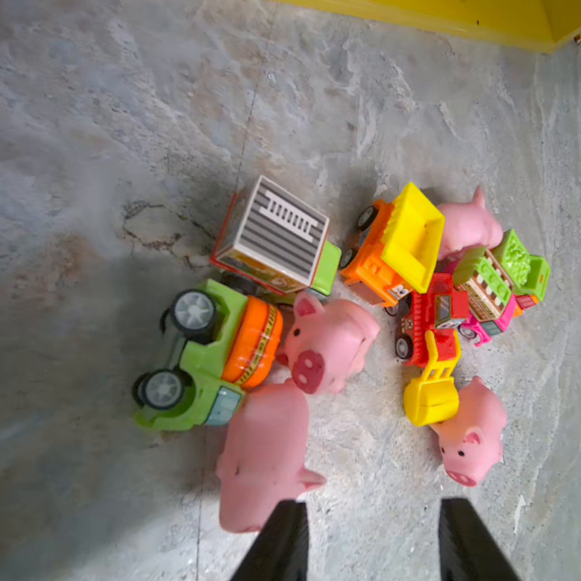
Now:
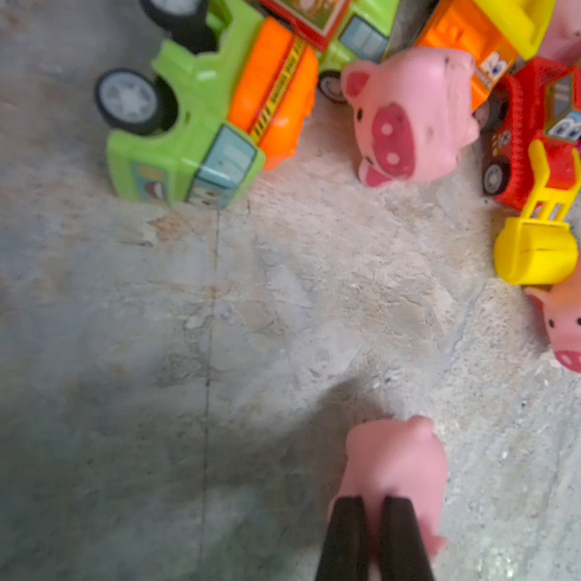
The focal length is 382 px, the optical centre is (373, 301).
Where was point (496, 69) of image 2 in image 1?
[402, 292]
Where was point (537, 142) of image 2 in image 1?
[430, 332]
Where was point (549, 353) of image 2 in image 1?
[443, 467]
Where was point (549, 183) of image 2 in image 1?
[439, 358]
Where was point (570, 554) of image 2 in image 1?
out of view
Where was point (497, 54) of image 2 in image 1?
[402, 285]
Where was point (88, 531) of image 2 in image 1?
out of view
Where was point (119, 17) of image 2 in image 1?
[137, 281]
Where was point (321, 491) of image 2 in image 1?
out of view
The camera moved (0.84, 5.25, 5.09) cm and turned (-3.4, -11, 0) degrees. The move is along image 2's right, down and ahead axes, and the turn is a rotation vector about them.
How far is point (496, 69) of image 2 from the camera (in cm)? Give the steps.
Match in image 1: (402, 292)
Lens distortion: small, but non-square pixels can throw off triangulation
Depth ≈ 11.5 cm
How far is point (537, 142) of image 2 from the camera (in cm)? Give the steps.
Match in image 1: (430, 332)
Lens distortion: small, but non-square pixels can throw off triangulation
Depth ≈ 12.4 cm
